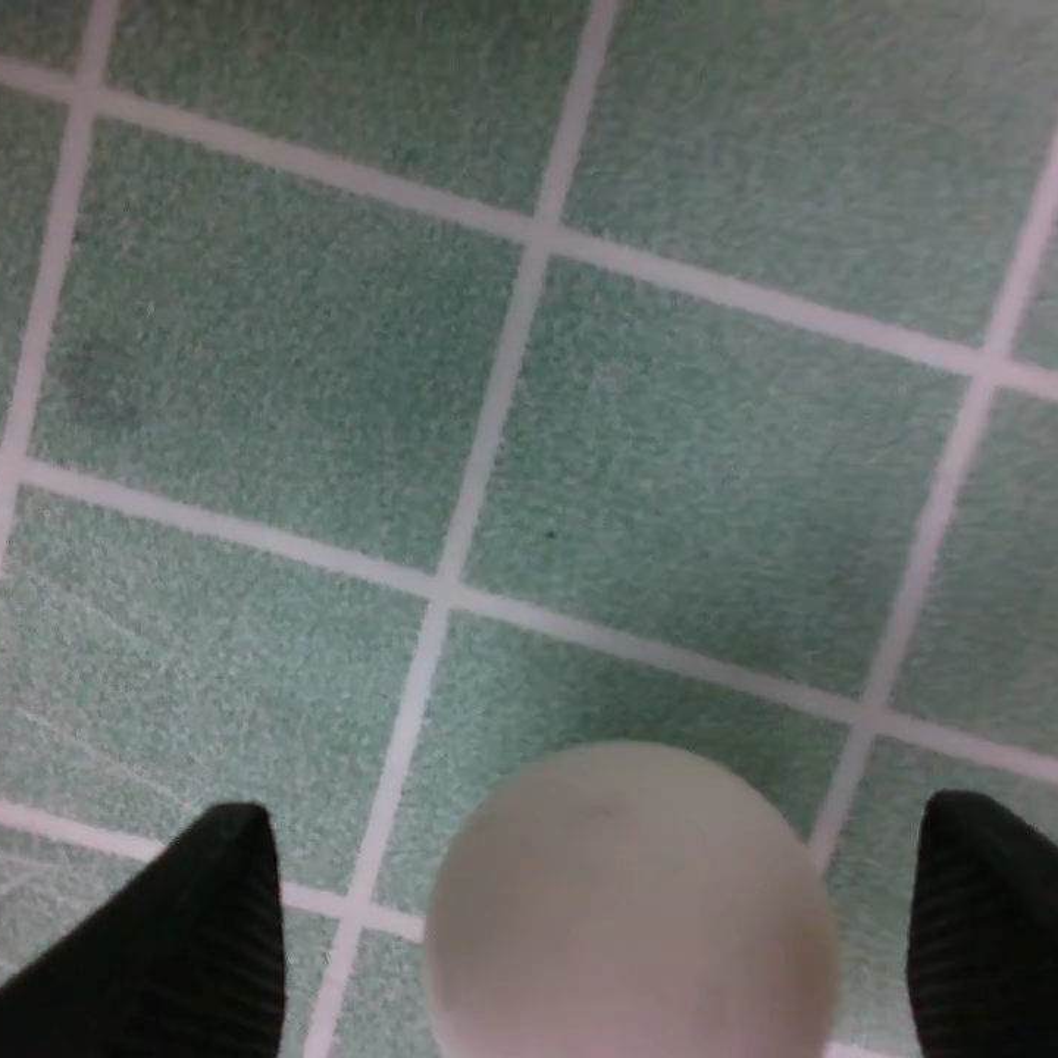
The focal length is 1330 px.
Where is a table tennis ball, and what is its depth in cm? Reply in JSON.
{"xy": [628, 935], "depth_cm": 11.3}
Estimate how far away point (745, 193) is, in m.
0.134
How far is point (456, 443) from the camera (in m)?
0.140
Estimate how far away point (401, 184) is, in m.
0.135
